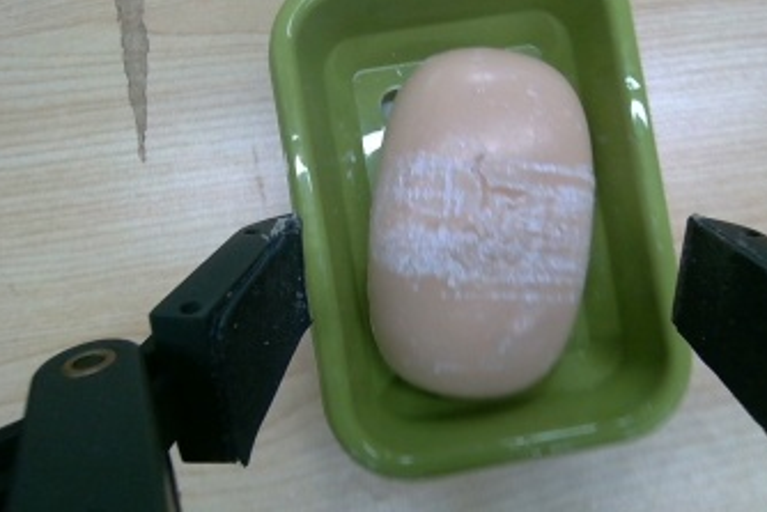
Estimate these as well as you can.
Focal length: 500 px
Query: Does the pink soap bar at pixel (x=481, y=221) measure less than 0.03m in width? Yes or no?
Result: no
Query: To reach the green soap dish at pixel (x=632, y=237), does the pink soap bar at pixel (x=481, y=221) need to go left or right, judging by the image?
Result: right
